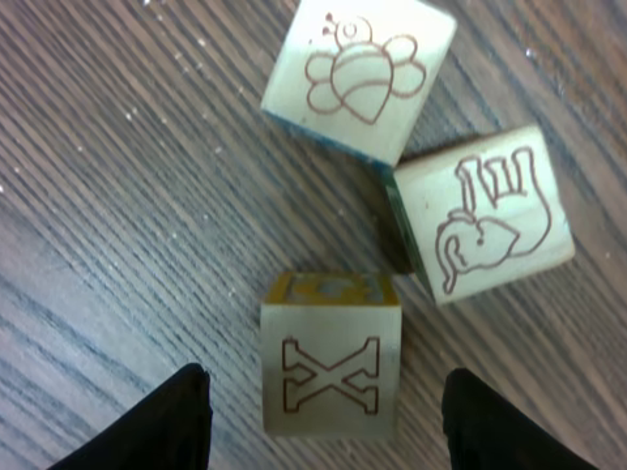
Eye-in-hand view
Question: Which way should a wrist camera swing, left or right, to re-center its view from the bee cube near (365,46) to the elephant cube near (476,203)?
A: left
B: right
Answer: B

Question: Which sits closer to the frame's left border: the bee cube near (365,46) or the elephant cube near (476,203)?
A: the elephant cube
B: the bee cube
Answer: B

